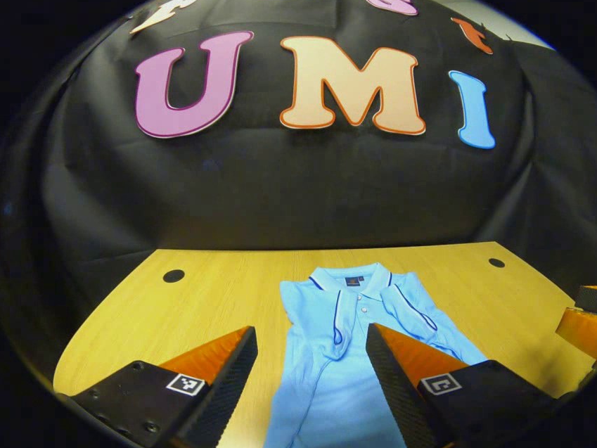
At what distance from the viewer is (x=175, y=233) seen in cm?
50.6

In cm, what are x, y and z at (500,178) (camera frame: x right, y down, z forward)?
(61.7, -17.6, 47.3)

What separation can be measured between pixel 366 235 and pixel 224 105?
467 mm

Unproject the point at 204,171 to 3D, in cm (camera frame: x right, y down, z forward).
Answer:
(-20.4, -13.1, 44.6)

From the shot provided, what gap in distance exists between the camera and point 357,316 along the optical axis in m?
0.312

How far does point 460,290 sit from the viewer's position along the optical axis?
13.68 inches

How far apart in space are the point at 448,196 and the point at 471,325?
381 mm

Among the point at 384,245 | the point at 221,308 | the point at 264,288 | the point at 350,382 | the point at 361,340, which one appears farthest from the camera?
the point at 384,245

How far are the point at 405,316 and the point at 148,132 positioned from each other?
654 millimetres

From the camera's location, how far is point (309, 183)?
0.473 m

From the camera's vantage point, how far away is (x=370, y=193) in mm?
487

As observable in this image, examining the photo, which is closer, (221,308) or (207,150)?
(221,308)

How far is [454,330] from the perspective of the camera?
0.775 ft

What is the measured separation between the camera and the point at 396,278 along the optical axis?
0.404 meters

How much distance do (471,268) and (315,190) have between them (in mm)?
433

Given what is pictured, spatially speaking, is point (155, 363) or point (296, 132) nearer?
point (155, 363)

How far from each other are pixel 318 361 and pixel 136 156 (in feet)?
1.941

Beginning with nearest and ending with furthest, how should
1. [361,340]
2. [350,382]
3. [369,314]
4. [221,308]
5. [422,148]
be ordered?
1. [350,382]
2. [361,340]
3. [369,314]
4. [221,308]
5. [422,148]

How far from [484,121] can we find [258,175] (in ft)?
2.122

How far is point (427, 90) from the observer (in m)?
0.389

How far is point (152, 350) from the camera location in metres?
0.234

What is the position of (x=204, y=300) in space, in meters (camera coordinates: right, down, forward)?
(-0.172, 0.154, 0.361)
